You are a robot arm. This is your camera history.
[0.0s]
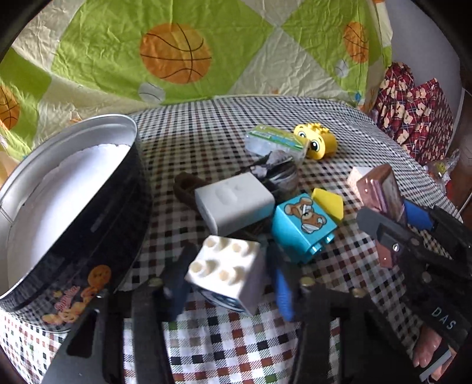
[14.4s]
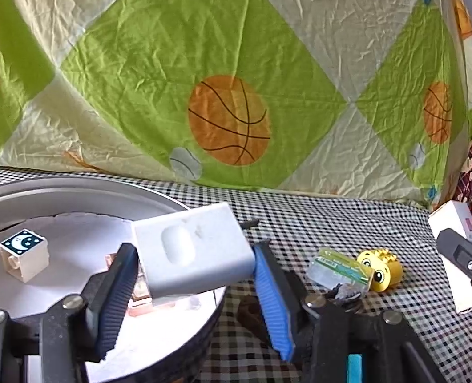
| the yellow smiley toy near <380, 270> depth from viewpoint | 29 centimetres. |
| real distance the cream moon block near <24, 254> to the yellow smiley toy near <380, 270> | 38 centimetres. |
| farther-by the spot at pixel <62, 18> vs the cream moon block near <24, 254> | 14 centimetres. |
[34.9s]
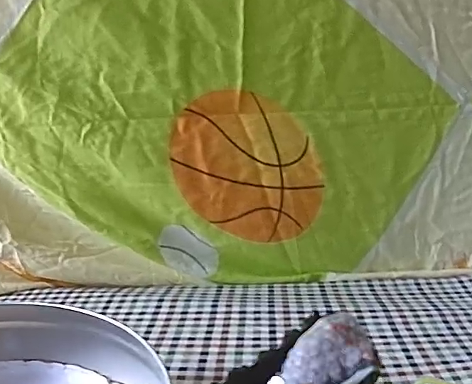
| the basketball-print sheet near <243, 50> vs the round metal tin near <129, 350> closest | The round metal tin. |
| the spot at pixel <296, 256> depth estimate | 47 centimetres. |
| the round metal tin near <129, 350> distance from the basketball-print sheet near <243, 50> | 30 centimetres. |
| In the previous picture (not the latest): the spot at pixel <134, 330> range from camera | 18 centimetres. |
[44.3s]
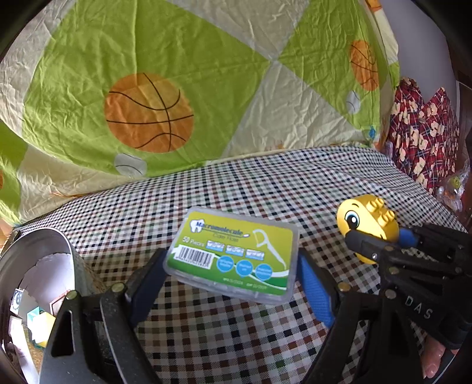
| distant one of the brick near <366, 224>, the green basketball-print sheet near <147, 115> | The green basketball-print sheet. |
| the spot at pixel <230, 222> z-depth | 11 centimetres. |
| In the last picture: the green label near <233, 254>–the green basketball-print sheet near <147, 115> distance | 28 centimetres. |
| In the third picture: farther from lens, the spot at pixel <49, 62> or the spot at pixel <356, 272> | The spot at pixel <356, 272>. |
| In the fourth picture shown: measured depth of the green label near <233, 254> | 10 centimetres. |
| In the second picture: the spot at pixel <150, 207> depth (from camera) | 29 centimetres. |
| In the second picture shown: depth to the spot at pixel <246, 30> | 40 centimetres. |
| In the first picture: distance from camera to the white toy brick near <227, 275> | 8 centimetres. |
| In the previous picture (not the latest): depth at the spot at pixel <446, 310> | 39 centimetres. |
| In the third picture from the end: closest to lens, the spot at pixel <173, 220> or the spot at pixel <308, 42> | The spot at pixel <173, 220>. |
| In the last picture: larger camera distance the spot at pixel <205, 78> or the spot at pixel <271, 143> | The spot at pixel <271, 143>. |
